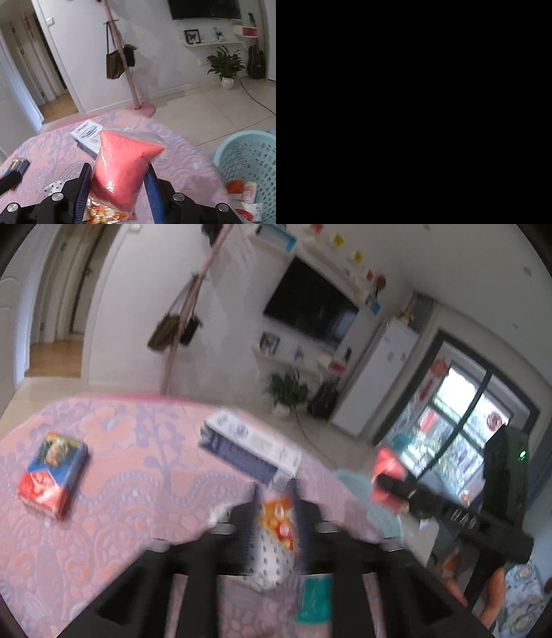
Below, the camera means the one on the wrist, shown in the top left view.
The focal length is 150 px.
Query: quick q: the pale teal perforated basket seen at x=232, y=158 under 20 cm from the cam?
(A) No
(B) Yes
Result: (A)
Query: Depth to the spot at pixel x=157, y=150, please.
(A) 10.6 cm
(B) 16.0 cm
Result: (A)
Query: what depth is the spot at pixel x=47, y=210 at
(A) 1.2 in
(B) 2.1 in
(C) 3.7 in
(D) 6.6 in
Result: (B)
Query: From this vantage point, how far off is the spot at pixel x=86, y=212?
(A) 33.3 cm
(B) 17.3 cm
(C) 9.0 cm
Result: (B)
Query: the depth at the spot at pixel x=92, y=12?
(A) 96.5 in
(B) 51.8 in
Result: (B)
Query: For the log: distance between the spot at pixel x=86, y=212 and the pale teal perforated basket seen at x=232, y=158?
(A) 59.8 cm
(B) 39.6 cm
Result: (B)
